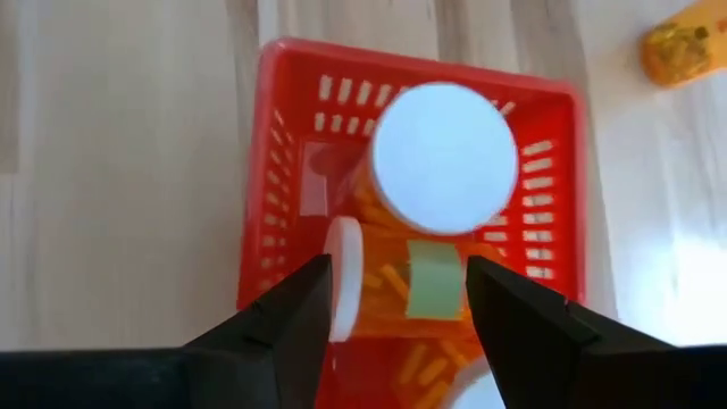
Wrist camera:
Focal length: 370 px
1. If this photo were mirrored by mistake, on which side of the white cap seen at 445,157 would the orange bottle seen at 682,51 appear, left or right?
Left
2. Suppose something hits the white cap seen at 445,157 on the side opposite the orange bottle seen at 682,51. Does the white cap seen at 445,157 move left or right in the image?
Right
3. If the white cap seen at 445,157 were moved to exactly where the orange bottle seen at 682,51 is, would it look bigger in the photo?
No
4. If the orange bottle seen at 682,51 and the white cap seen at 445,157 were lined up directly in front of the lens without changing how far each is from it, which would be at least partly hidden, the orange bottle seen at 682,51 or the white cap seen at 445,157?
The orange bottle
